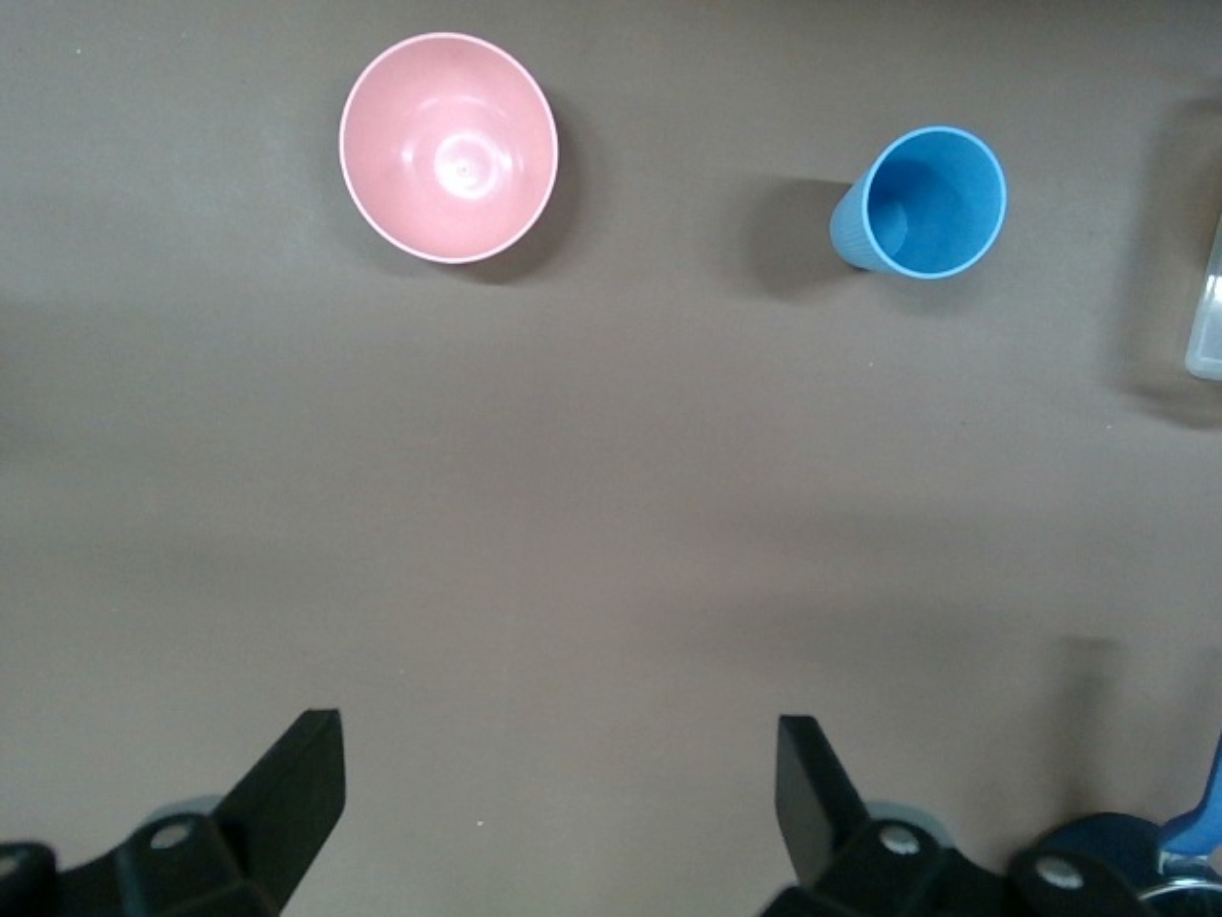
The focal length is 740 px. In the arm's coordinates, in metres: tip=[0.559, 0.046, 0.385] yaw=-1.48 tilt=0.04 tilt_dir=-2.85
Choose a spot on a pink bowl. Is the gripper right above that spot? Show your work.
Pink bowl: pixel (449, 144)
Spot straight below the gripper: (592, 463)
Offset right in the picture ~ -0.092 m
Offset up in the picture ~ 0.221 m
Picture right, in the arm's axes = (cos(yaw), sin(yaw)) = (cos(-1.48), sin(-1.48)) = (0.091, -0.996)
Picture up, in the arm's axes = (-sin(yaw), cos(yaw)) = (0.996, 0.091)
Move = offset right * picture right + offset up * picture up = -0.092 * (0.091, -0.996) + 0.221 * (0.996, 0.091) = (0.212, 0.112) m
Target = tip + move = (0.559, 0.046) + (0.212, 0.112) = (0.771, 0.158) m
Distance to move = sqrt(0.212**2 + 0.112**2) = 0.240 m
Lined up (within 0.02 m)? 0.240 >= 0.02, so no
